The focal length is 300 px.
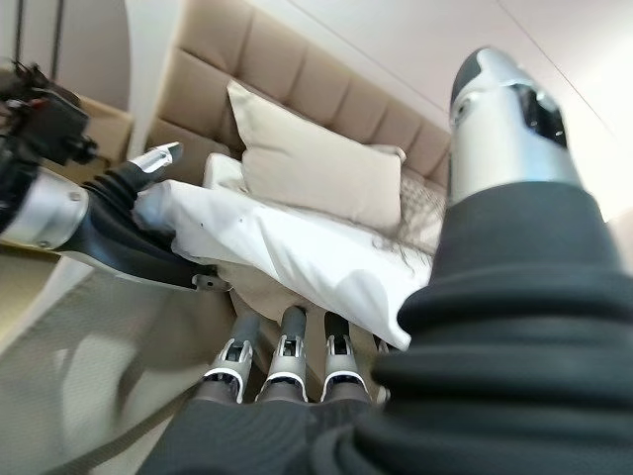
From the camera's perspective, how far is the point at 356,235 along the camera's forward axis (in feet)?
3.310

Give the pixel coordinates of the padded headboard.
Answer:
(297, 89)

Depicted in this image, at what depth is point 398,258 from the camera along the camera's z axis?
40.14 inches

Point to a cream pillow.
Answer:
[316,168]

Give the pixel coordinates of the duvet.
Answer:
[297, 256]
